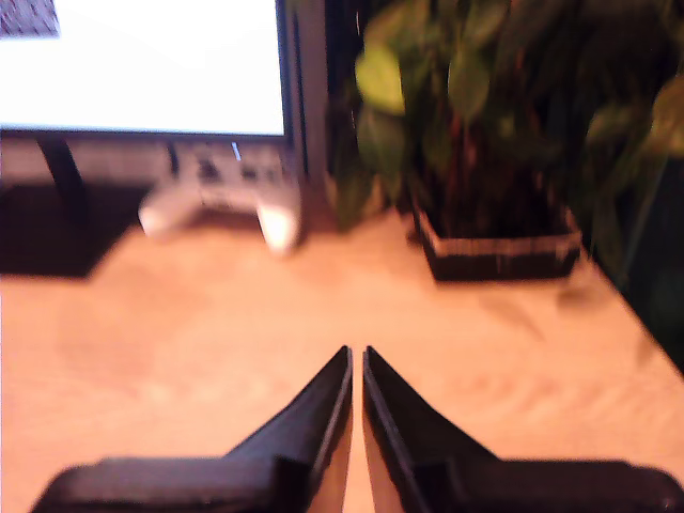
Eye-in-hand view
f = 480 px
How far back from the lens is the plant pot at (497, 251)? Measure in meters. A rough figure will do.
0.40

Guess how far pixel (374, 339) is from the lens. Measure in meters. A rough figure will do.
0.37

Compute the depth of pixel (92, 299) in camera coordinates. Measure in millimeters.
408

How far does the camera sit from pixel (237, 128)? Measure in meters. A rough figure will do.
0.39

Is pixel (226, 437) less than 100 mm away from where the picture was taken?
no

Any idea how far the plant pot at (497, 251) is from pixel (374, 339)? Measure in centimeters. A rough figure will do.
13

